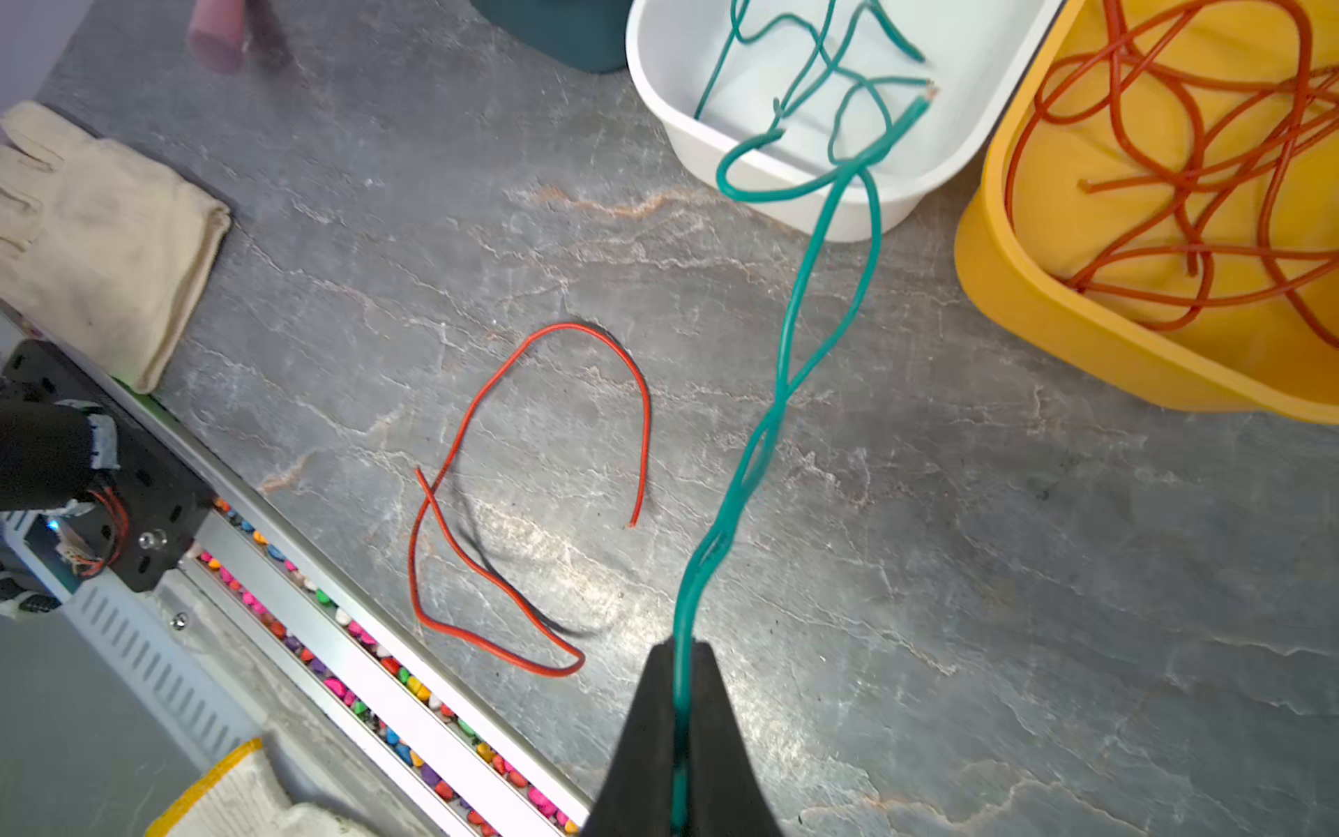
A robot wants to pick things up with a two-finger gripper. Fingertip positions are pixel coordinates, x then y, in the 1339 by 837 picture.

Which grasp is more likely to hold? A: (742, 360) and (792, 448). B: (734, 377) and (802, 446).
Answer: B

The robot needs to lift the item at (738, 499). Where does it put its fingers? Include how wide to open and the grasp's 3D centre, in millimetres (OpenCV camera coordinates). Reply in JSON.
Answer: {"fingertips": [[728, 398], [819, 435]], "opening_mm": 43, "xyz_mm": [44, 6, 215]}

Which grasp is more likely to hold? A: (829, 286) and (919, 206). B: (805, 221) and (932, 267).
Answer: A

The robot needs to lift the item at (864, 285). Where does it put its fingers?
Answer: [[836, 220], [904, 253]]

